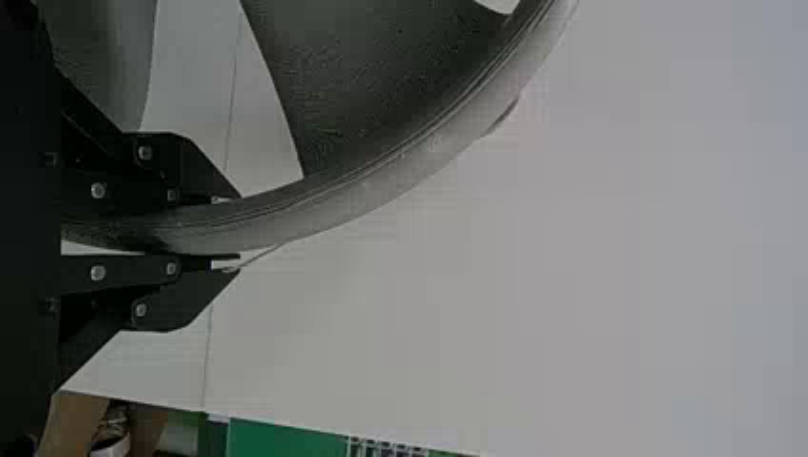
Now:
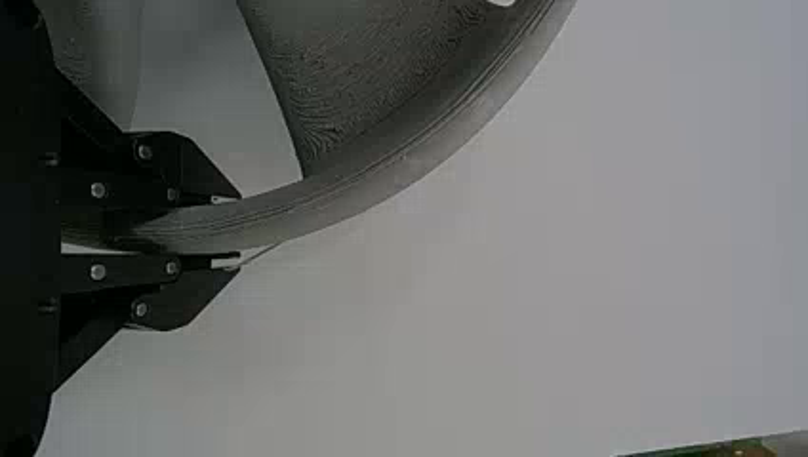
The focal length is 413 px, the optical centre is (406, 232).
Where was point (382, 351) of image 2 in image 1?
[455, 389]
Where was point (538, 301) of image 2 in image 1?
[560, 389]
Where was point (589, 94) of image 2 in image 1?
[632, 275]
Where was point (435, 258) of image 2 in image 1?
[506, 343]
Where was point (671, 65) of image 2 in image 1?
[686, 274]
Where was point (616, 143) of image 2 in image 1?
[638, 310]
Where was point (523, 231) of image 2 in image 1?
[565, 344]
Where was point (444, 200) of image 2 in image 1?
[523, 311]
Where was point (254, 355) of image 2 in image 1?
[374, 367]
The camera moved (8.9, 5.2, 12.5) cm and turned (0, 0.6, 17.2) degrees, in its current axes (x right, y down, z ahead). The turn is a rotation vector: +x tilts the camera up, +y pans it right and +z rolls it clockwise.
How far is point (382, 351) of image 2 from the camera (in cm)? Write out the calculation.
Same point in image 1: (455, 389)
Lens distortion: small
With the camera's turn undone = (455, 389) rotated by (0, -0.6, -17.2) degrees = (495, 368)
Disparity in x = 495 − 382 = 113 px
Pixels from centre = 495 − 406 = 89 px
Depth = (focal length × move right − pixels from centre × move ahead) / disparity = (413 × 8.9 − 89 × 12.5) / 113 = (3675.7 − 1112.5) / 113 = 2563.2 / 113 = 22.7 cm
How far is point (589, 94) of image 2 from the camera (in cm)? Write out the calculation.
Same point in image 1: (632, 275)
Lens distortion: small
With the camera's turn undone = (632, 275) rotated by (0, -0.6, -17.2) degrees = (629, 207)
Disparity in y = 207 − 94 = 113 px
Pixels from centre = 207 − 232 = -25 px
Depth = (focal length × move down − pixels from centre × move ahead) / disparity = (413 × 5.2 − (-25) × 12.5) / 113 = (2147.6 − (-312.5)) / 113 = 2460.1 / 113 = 21.8 cm
